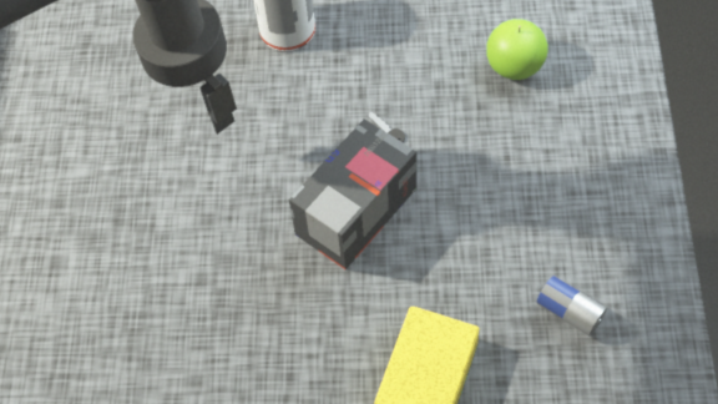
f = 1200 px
**Question:** What's the 3D distance the box @ (354, 193) to the sponge @ (426, 373)?
**Answer:** 0.19 m

**Question:** how far away is the point at (367, 41) from the battery @ (571, 306)
**Answer:** 0.41 m

**Question:** What depth would a depth sensor at the camera report for the box @ (354, 193)?
**Answer:** 1.22 m

**Question:** The point at (385, 125) and the sponge @ (426, 373): which is further from the camera?
**Answer:** the point at (385, 125)

**Question:** Distance of the point at (441, 399) from the lens?
**Answer:** 1.14 m

**Question:** which is deeper the battery @ (571, 306) or the point at (367, 41)
**Answer:** the point at (367, 41)

